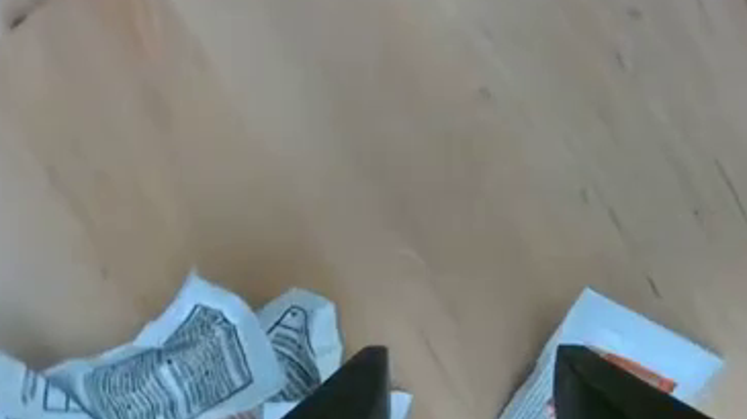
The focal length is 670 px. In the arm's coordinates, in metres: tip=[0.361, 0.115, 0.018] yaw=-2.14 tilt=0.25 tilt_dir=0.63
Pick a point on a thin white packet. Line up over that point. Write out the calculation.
Thin white packet: pixel (193, 375)
Going straight down, the gripper lands at: (507, 331)
Error right in the picture ≈ -0.061 m
Error up in the picture ≈ -0.010 m
Picture right, in the arm's axes = (cos(yaw), sin(yaw)) = (cos(-2.14), sin(-2.14)) = (-0.539, -0.842)
Picture up, in the arm's axes = (-sin(yaw), cos(yaw)) = (0.842, -0.539)
Move = error right × picture right + error up × picture up = -0.061 × (-0.539, -0.842) + (-0.010) × (0.842, -0.539) = (0.024, 0.057) m
New position = tip + move = (0.361, 0.115) + (0.024, 0.057) = (0.385, 0.172) m
Length of the move = √(0.024² + 0.057²) = 0.062 m
Lined up to begin with (within 0.02 m)? 0.062 ≥ 0.02, so no
